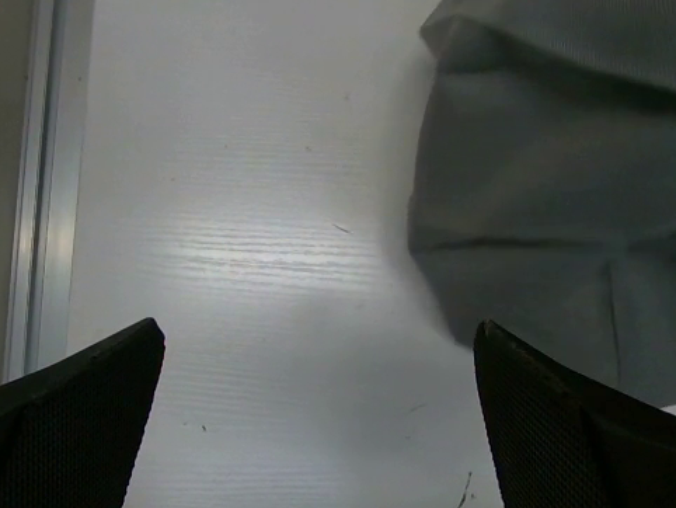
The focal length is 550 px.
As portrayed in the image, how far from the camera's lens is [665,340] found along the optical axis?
0.332 metres

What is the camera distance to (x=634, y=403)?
87 millimetres

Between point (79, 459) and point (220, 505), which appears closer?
point (79, 459)

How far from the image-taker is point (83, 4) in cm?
37.4

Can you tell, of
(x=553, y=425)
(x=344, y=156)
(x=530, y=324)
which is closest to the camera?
(x=553, y=425)

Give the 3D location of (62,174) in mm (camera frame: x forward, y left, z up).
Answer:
(365, 183, 53)

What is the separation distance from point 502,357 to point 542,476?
29 millimetres

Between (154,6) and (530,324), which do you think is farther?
(154,6)

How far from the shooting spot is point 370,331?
363 mm

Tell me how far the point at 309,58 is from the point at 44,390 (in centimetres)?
32.3

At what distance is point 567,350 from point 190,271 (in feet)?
0.806

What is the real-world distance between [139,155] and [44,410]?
0.990 ft

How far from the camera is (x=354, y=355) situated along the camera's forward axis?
14.22 inches

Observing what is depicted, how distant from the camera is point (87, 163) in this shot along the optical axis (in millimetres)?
363

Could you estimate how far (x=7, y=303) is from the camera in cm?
36.0

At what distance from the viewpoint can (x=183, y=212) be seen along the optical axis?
1.191 ft

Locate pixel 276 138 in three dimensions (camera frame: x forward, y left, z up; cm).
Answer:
(36.9, 4.1, 7.7)

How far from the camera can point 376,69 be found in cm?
37.6

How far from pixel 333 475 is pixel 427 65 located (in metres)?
0.281

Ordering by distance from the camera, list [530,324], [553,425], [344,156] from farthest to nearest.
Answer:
[344,156], [530,324], [553,425]

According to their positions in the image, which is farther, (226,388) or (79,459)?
(226,388)

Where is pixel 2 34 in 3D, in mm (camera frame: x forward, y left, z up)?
(364, 223, 146)

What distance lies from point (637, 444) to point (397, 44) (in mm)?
352
